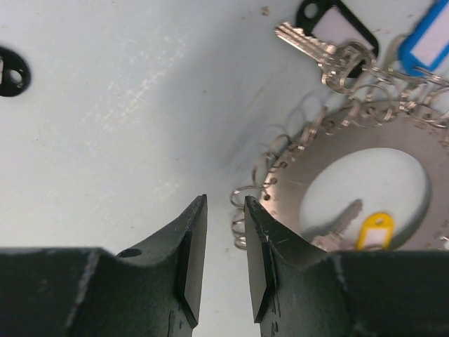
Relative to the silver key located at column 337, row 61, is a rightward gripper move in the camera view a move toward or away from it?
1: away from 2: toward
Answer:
2
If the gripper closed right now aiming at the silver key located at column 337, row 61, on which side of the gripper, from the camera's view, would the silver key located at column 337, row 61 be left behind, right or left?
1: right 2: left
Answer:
1
